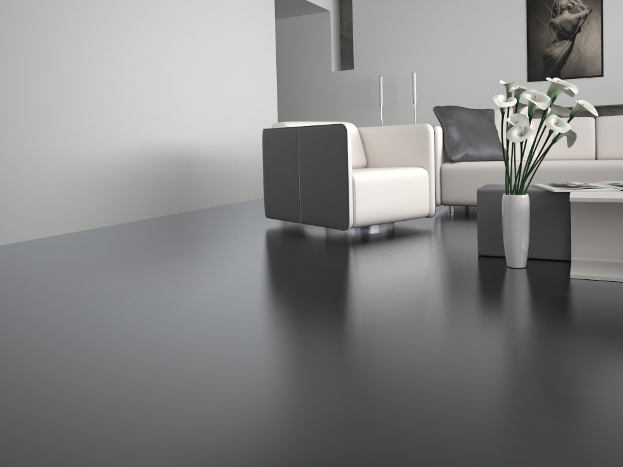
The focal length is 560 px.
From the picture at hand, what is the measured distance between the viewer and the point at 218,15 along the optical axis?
16.3 feet

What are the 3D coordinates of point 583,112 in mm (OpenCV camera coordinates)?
(3006, -1336, 6095)

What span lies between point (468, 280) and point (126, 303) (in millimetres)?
1287

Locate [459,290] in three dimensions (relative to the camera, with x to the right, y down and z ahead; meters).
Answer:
(0.54, 0.20, 2.09)

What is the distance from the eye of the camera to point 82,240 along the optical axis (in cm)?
343

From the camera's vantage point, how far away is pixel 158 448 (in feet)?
3.54

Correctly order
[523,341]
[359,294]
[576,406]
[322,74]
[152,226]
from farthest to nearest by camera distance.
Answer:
[322,74], [152,226], [359,294], [523,341], [576,406]

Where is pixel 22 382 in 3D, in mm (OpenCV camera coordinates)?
(-686, 351, 1380)

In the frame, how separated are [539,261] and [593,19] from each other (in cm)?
435

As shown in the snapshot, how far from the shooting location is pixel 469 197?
412cm

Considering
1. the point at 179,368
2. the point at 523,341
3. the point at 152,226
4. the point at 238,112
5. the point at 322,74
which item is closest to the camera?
the point at 179,368

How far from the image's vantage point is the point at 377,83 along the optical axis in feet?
22.4

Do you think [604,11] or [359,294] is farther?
[604,11]

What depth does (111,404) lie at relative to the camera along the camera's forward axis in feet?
4.11

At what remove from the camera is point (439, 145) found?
4164 millimetres

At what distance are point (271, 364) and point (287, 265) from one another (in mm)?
1142

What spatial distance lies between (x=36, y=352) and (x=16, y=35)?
2.49m

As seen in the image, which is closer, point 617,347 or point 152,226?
point 617,347

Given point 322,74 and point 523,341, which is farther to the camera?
point 322,74

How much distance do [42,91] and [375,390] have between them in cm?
310

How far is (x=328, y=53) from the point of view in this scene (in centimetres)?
708

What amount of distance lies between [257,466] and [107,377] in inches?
21.9

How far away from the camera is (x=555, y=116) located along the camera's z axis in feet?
6.83
